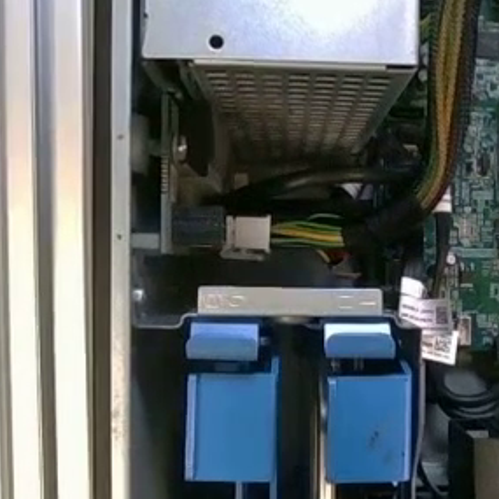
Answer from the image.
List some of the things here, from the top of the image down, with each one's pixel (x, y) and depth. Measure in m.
black cable bundle: [263, 191]; 0.223 m
black cable bundle: [442, 219]; 0.250 m

